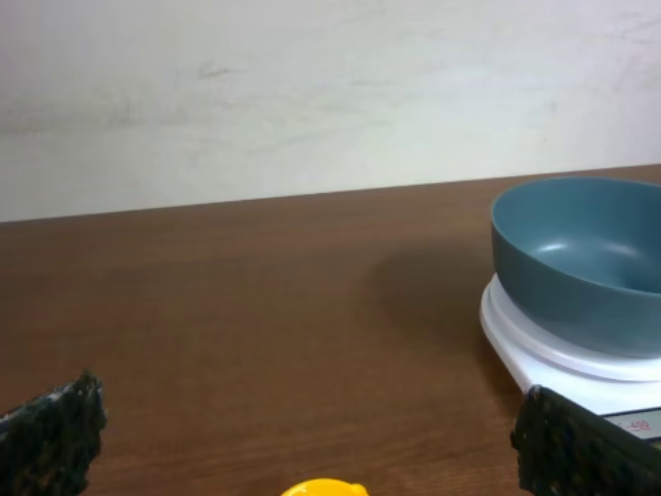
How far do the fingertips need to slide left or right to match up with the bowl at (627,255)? Right by 9.9 in.
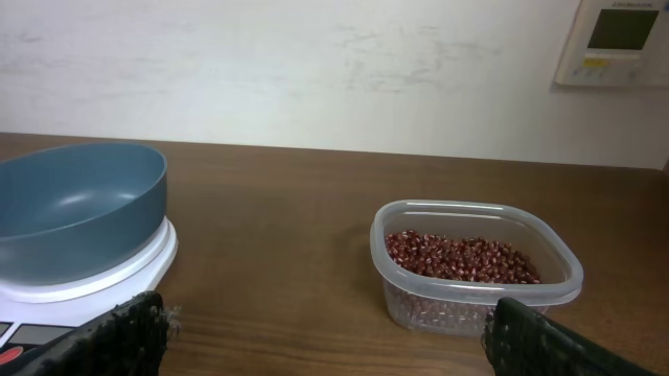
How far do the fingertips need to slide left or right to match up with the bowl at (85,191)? Left by 10.5 in.
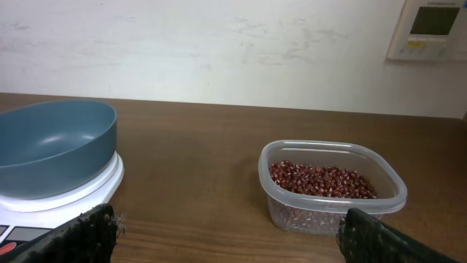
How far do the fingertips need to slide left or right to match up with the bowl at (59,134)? Left by 10.5 in.
